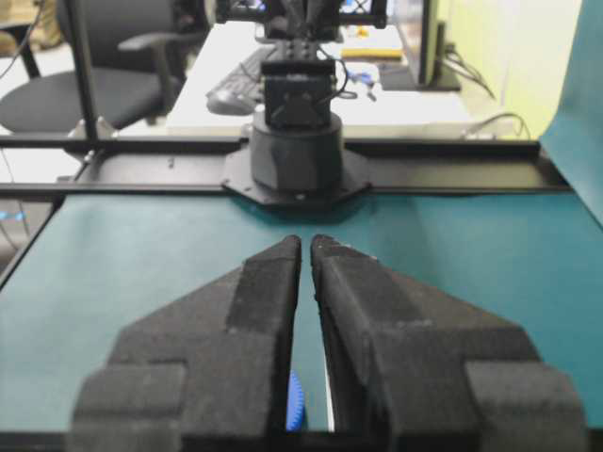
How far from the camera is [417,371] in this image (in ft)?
0.27

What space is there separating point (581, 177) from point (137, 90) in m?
1.73

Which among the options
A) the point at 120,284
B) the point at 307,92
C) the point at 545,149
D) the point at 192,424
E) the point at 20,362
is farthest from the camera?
the point at 545,149

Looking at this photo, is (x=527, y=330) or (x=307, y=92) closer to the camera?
(x=527, y=330)

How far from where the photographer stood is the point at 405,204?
84.2cm

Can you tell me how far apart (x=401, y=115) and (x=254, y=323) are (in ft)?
3.98

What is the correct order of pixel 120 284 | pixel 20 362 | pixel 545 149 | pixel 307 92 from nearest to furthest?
pixel 20 362 → pixel 120 284 → pixel 307 92 → pixel 545 149

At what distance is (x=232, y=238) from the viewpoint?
0.76 m

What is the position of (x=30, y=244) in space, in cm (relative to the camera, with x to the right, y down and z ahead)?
(-33.1, 1.2, 75.8)

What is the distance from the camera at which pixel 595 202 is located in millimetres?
812

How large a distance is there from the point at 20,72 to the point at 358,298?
300.2 cm

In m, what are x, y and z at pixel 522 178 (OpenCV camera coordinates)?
(0.337, -0.085, 0.917)

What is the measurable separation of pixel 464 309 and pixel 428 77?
134.7cm

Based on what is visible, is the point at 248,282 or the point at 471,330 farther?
the point at 248,282

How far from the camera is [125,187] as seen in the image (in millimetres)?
877

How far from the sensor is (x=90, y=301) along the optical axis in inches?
25.69

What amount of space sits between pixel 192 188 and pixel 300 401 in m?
0.45

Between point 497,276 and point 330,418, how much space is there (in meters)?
0.29

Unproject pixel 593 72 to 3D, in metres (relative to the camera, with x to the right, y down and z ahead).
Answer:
(0.399, -0.219, 0.825)

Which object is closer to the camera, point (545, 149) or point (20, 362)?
point (20, 362)

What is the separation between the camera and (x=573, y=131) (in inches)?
35.23

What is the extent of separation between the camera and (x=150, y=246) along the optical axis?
750mm

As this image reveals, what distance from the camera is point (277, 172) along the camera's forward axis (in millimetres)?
831
